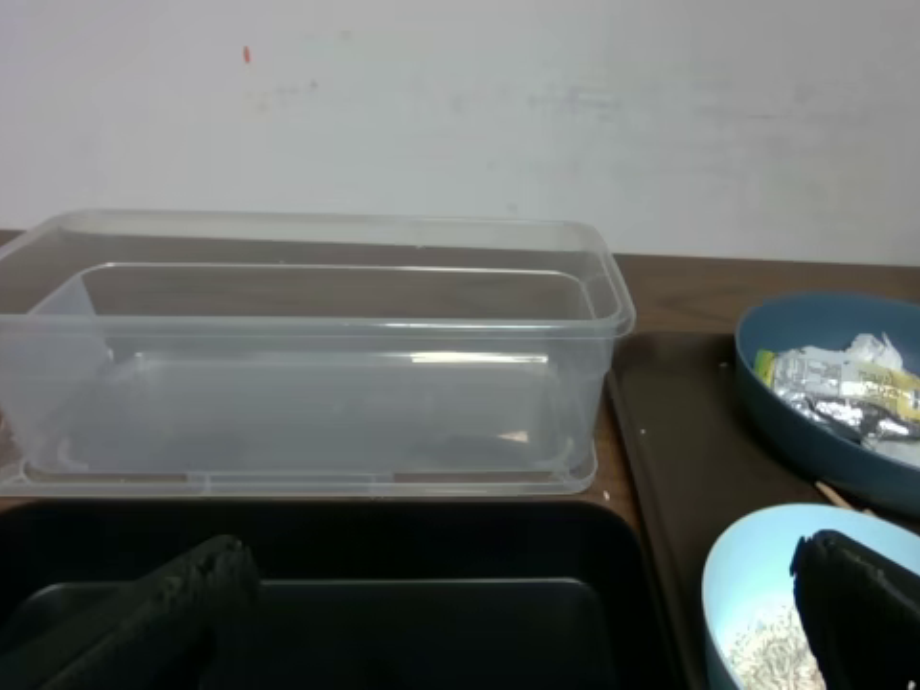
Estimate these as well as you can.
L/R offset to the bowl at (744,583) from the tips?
3.7 inches right to line up with the bowl at (744,583).
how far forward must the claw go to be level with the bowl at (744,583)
Estimated 4.6 inches.
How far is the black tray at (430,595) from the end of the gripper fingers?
7.8 inches in a straight line.
